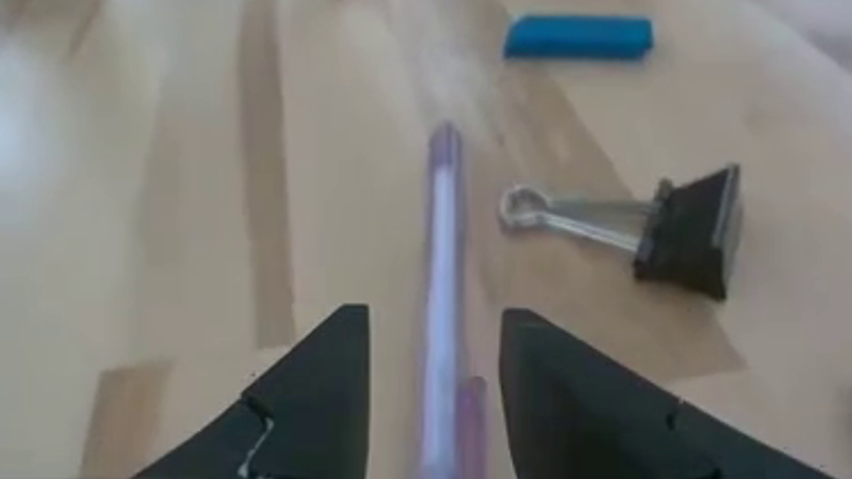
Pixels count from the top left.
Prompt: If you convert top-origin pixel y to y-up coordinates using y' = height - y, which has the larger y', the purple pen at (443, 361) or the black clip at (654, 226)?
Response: The black clip.

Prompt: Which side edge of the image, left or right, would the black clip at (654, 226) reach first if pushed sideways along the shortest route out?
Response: Right.

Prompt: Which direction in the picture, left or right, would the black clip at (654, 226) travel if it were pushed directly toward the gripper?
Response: Left.

